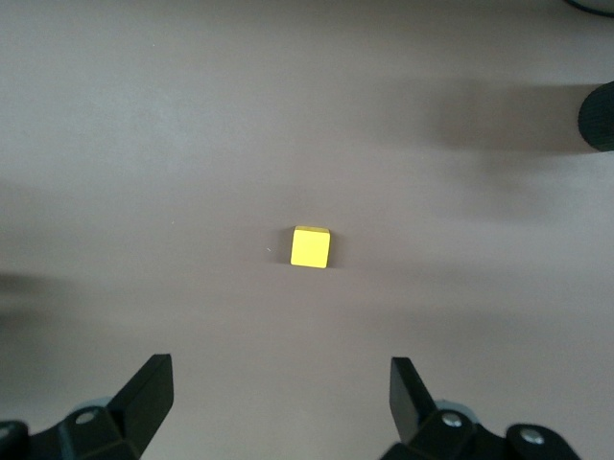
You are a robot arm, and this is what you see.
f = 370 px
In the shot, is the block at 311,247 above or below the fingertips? Above.
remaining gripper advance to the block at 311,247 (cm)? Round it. 35 centimetres.
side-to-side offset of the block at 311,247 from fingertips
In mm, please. 17 millimetres right.
